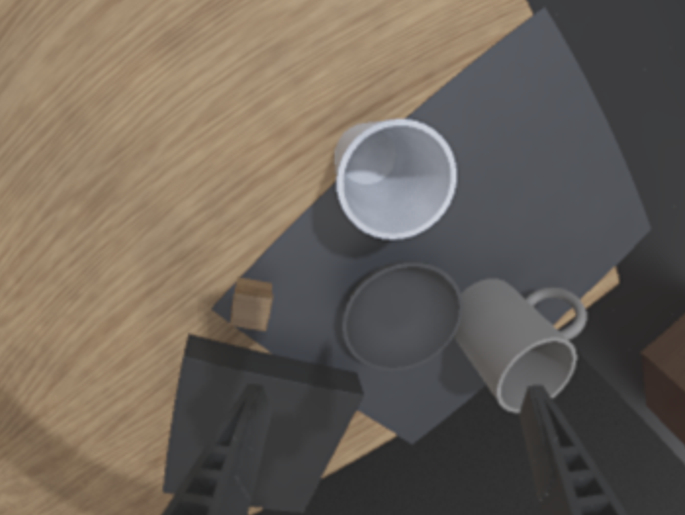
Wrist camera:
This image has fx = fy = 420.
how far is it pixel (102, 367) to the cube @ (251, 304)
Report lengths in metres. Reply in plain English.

Just about 0.174 m.

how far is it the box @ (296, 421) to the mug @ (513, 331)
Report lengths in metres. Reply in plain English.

Just about 0.205 m.

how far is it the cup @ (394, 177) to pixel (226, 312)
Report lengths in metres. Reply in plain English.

Just about 0.175 m.

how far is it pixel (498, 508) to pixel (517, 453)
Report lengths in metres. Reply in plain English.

Just about 0.113 m.

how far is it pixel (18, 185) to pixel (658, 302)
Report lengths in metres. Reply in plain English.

Just about 2.054 m.

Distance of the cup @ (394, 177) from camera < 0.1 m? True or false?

false

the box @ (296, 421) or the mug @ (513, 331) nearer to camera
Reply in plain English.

Closer: the mug

